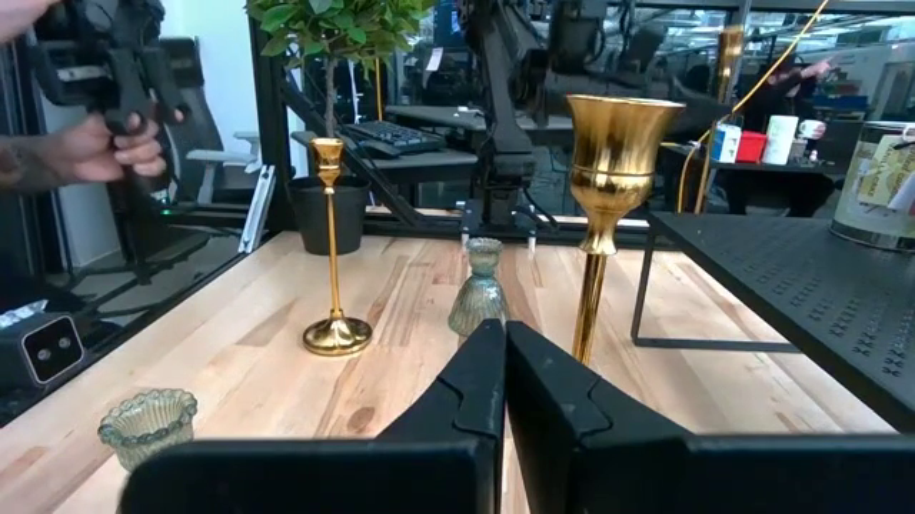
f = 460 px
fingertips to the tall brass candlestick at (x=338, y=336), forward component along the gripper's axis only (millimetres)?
298 mm
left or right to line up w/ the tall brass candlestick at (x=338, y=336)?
left
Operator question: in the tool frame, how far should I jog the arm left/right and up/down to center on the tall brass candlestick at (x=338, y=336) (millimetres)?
left: 137 mm, then down: 173 mm
